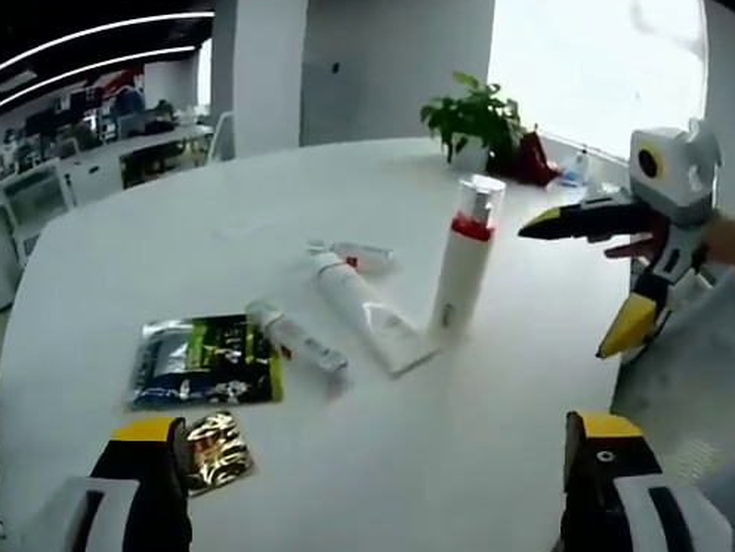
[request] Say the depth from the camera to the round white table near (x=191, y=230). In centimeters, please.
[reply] The depth is 51.4cm.
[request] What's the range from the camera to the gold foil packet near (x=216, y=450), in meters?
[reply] About 0.195m.
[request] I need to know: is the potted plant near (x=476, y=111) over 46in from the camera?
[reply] no
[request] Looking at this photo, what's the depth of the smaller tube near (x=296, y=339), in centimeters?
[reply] I'd estimate 27.2cm.
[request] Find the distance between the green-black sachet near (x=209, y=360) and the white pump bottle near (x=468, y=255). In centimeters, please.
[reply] Just about 26.4cm.
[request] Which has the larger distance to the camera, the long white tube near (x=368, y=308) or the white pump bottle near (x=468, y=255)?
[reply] That's the long white tube.
